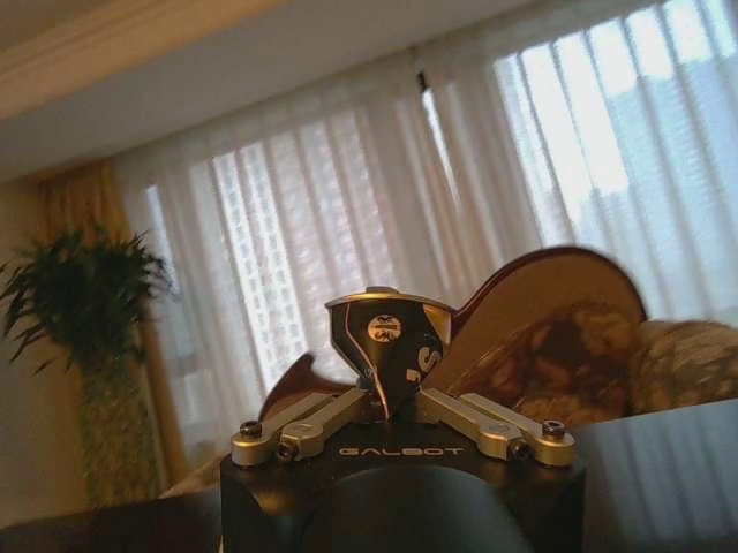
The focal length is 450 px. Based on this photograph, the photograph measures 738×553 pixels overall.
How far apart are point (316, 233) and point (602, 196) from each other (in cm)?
152.4

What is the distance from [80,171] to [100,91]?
1.00 meters

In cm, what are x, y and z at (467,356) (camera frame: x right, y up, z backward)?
(40.6, -30.1, -175.7)

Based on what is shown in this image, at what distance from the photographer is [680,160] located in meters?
2.20

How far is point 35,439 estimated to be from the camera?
2.44 m

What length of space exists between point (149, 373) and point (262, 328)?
72.9 centimetres

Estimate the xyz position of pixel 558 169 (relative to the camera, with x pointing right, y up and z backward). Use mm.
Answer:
(1013, 569, -2327)

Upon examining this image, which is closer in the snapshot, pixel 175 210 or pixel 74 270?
pixel 74 270

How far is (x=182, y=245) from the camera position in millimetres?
2788

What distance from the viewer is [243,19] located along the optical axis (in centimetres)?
173.5

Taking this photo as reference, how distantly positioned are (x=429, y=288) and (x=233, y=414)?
1.38 m

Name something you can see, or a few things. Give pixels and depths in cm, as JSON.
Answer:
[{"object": "sofa", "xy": [577, 334], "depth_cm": 145.9}]

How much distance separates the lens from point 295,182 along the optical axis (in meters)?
2.62

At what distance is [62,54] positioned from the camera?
1.90m

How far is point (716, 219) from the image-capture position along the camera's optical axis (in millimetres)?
2154

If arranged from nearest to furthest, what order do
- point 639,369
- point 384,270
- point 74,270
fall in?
point 639,369 → point 74,270 → point 384,270

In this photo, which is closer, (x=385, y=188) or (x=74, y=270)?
(x=74, y=270)

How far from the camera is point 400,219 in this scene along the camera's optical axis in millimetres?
2493
